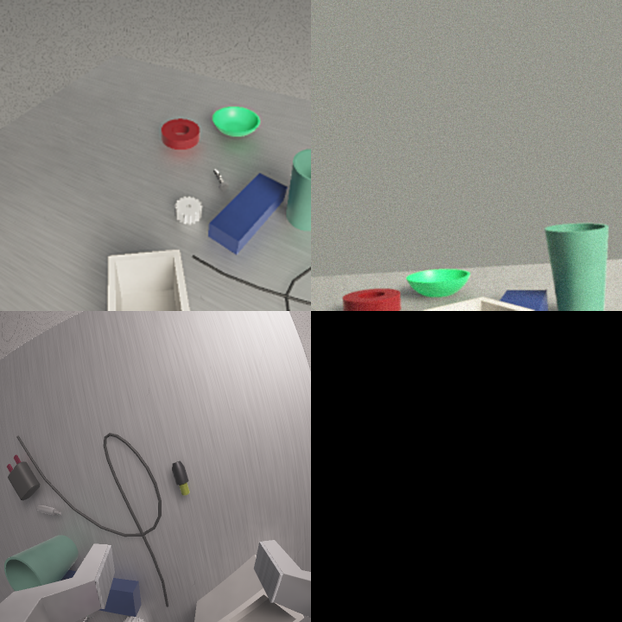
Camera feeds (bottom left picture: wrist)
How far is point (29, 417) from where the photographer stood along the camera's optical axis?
0.306 m

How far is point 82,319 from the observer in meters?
0.269

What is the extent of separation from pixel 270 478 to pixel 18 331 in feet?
5.608

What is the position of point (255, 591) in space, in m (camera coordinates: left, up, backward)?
(-0.099, -0.125, -0.199)

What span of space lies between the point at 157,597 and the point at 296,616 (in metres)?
0.186

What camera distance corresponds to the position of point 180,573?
0.285 m

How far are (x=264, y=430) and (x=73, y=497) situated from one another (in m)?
0.251

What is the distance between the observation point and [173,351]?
0.822 ft

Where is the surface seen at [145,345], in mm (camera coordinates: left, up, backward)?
(13, 143, -257)

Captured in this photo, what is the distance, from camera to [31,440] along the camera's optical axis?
1.015ft

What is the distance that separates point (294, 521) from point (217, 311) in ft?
0.873

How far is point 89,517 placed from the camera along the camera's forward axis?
30.3cm

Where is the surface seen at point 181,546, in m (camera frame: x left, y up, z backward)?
(-0.032, -0.098, -0.279)

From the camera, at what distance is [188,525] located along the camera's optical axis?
0.274 m

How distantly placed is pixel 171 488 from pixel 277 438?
0.134m

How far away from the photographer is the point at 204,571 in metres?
0.277

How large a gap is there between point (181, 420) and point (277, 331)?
16.1 cm

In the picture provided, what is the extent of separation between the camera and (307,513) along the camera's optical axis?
23.9cm
